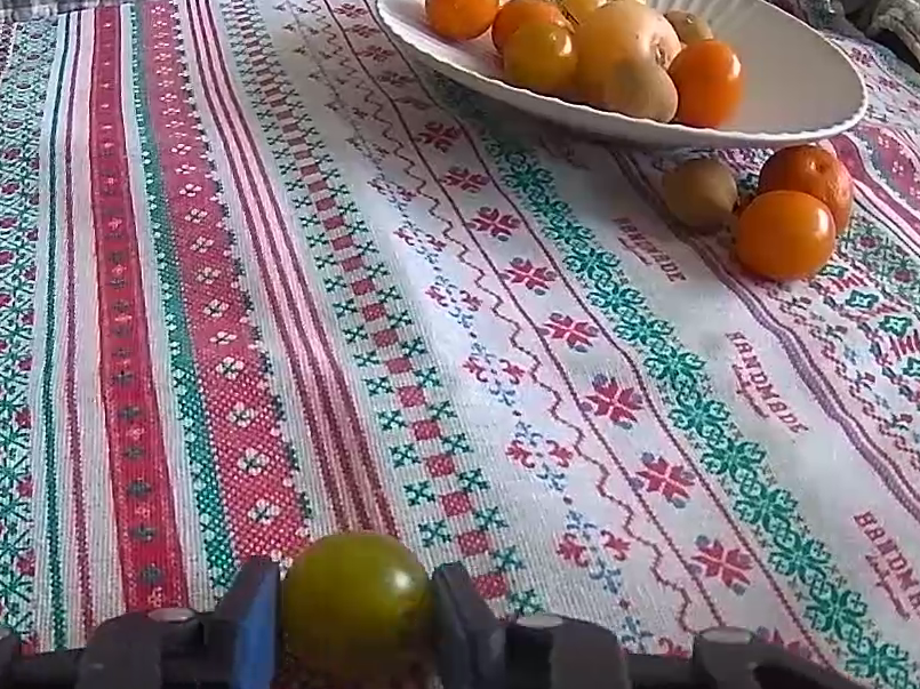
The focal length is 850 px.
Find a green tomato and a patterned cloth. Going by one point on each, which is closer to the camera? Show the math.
Green tomato: at (357, 594), depth ~ 14.0 cm
Patterned cloth: at (33, 327), depth ~ 23.7 cm
Compare the depths: 14.0 < 23.7
Answer: green tomato
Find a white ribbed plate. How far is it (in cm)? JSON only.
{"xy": [801, 95], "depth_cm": 31.8}
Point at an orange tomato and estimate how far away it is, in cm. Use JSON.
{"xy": [458, 1], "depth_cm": 32.2}
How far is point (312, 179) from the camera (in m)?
0.286
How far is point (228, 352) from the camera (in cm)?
22.5
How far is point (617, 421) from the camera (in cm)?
22.0
